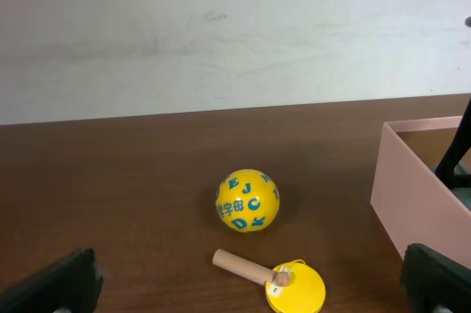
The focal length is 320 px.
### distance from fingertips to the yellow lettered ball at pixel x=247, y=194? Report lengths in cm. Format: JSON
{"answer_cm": 22.6}

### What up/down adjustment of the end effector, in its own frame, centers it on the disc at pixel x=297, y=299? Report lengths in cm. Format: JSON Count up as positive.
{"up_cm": -14.9}

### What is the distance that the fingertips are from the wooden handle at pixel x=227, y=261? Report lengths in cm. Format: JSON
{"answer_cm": 20.4}

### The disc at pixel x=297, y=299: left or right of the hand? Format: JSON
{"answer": "right"}

